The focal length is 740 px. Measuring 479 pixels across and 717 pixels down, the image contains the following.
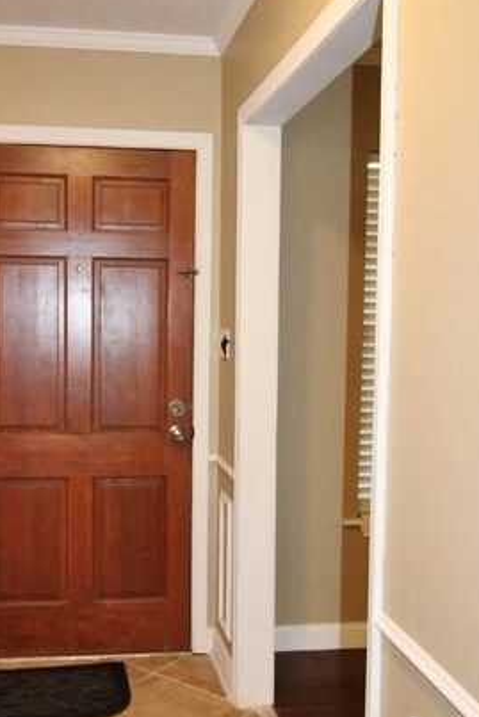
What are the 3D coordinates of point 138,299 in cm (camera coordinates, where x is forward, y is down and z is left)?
(304, -24, 43)

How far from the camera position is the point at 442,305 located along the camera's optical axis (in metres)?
1.27

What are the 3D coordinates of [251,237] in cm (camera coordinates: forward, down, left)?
(266, -43, -3)

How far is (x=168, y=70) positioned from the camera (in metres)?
3.01

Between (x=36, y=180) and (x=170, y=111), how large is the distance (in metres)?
0.61

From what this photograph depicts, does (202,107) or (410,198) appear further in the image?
(202,107)

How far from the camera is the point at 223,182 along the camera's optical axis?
302 centimetres

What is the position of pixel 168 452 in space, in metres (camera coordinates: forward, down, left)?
(3.10, 0.40, 0.31)

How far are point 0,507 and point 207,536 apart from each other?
2.89ft

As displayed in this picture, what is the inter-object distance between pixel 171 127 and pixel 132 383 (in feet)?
3.48

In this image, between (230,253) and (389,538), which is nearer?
(389,538)

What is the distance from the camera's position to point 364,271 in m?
3.19

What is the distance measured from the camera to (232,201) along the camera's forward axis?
283 centimetres

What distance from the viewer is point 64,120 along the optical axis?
9.57 feet

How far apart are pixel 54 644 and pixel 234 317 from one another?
158 cm

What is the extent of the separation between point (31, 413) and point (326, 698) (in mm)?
1607

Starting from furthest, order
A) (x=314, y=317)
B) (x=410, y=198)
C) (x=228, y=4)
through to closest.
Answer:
(x=314, y=317)
(x=228, y=4)
(x=410, y=198)

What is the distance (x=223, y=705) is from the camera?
9.04 feet

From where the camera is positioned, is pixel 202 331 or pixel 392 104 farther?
pixel 202 331

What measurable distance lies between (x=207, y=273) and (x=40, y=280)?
690 millimetres

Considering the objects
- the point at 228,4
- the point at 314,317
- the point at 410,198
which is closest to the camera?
the point at 410,198

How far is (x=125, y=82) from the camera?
2970 mm

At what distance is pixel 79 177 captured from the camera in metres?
2.95
